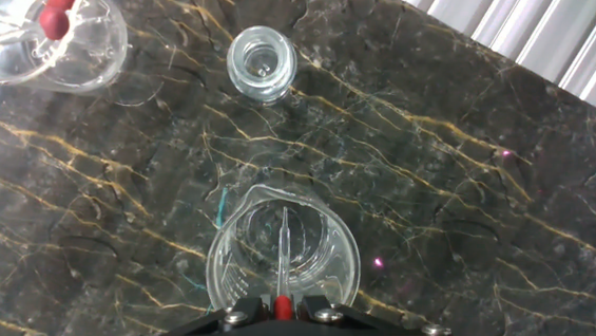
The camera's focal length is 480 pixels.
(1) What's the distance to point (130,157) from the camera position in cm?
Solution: 36.2 centimetres
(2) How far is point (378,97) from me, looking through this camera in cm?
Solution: 36.7 centimetres
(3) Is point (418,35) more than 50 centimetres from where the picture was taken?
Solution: nope
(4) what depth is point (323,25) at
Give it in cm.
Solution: 36.1 centimetres
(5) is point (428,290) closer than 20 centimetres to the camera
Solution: nope
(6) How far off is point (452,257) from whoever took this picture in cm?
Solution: 37.9 centimetres
